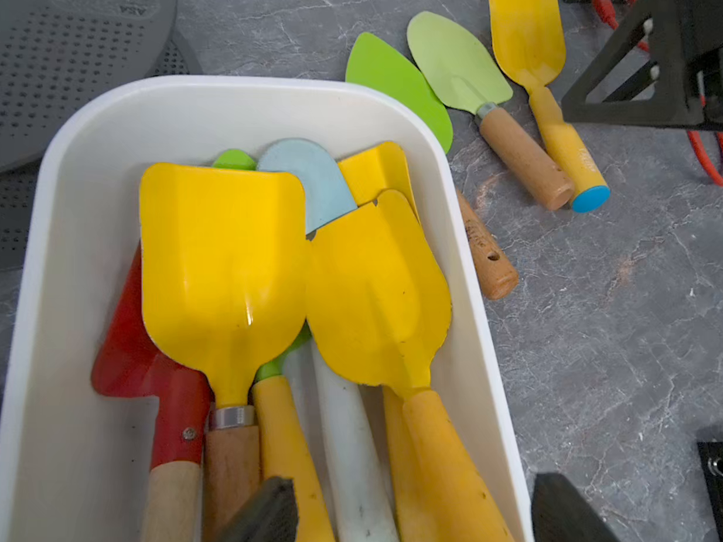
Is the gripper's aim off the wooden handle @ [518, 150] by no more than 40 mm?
Nope

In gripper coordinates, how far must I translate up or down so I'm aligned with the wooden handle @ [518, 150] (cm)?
up 4.0

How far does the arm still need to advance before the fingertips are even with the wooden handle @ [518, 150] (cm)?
21.0

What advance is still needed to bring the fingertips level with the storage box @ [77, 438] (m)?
0.039

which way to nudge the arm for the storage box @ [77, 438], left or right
left

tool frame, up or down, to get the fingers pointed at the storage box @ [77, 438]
down

